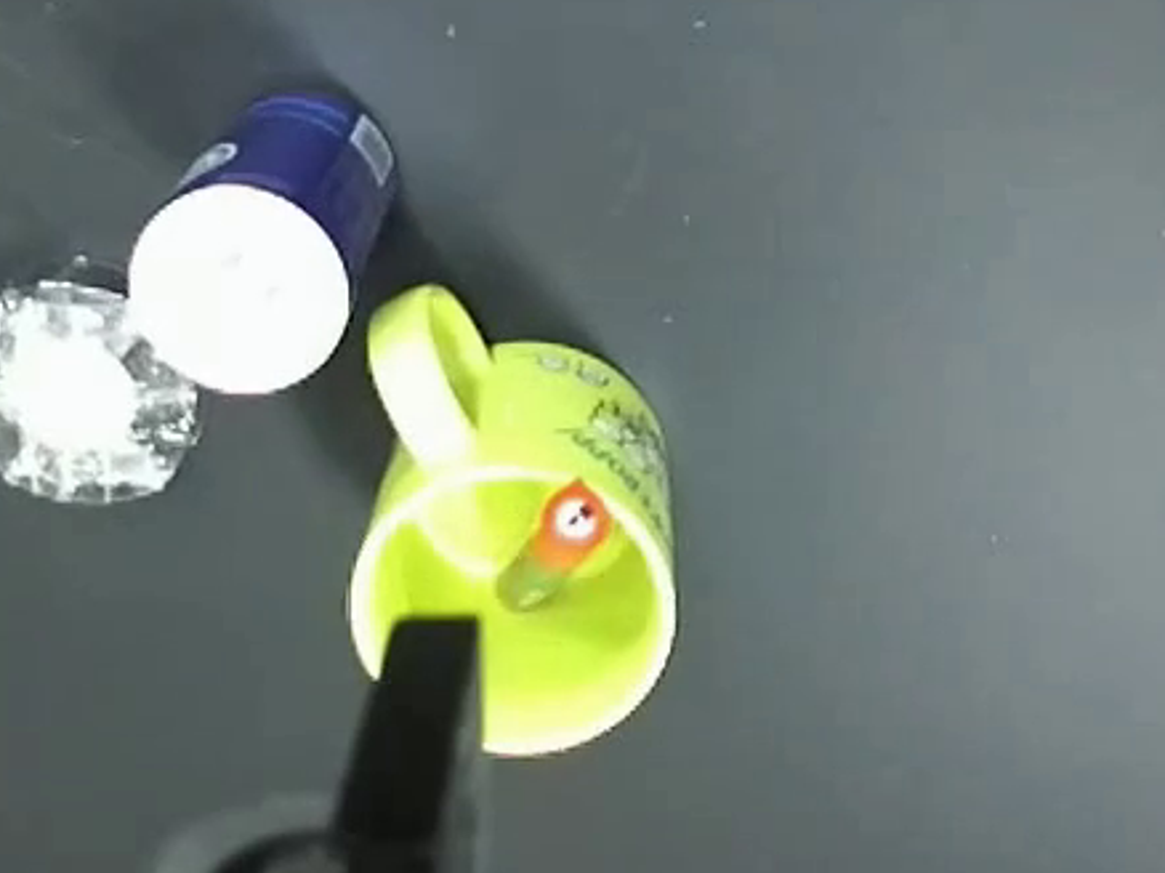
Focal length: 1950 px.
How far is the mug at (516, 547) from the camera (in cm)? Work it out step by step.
Actual size ≈ 12.2 cm
Endpoints: (501, 757), (531, 343)
Apparent size = √((531 - 501)² + (757 - 343)²) = 415 px
Depth = focal length · actual size / apparent size = 1950 · 12.2 / 415 = 57.3 cm
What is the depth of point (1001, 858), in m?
0.675
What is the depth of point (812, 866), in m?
0.675
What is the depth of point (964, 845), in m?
0.672
